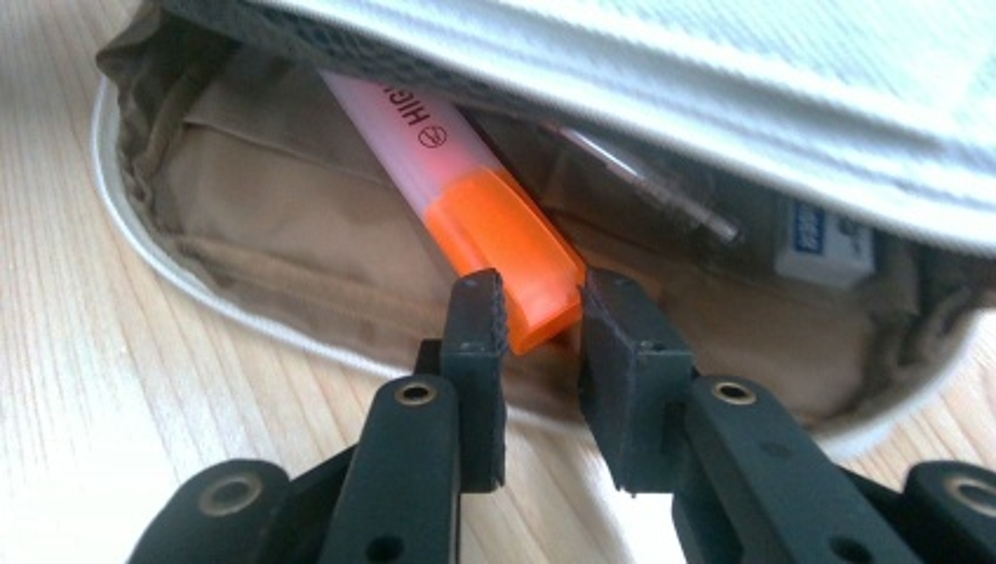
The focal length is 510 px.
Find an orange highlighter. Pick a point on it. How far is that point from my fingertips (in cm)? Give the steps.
Where the fingertips would meet: pixel (537, 311), depth ≈ 11.2 cm
Orange highlighter: pixel (492, 231), depth ≈ 10.2 cm
Forward = object depth − fingertip depth = 10.2 − 11.2 = -1.0 cm
Right of the fingertips ≈ -1.0 cm
Down from the fingertips ≈ -1.6 cm
Distance = √(forward² + right² + down²) = √((-1.0)² + (-1.0)² + (-1.6)²) = 2.1 cm
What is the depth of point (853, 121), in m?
0.069
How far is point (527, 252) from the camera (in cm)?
10.0
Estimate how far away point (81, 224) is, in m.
0.149
